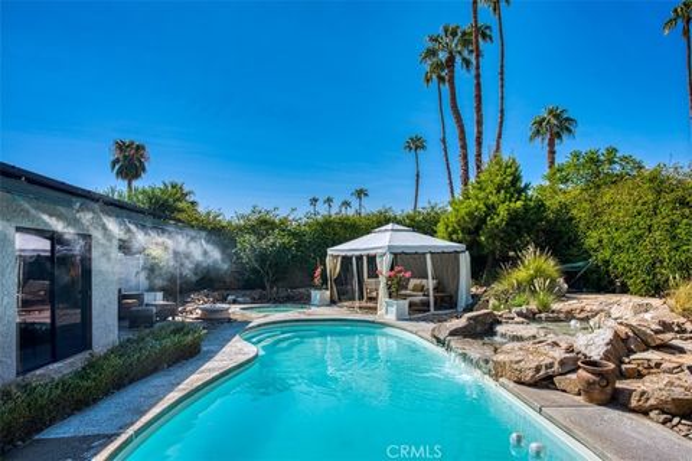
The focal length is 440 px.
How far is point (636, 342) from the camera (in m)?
6.812
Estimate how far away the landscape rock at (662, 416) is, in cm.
480.1
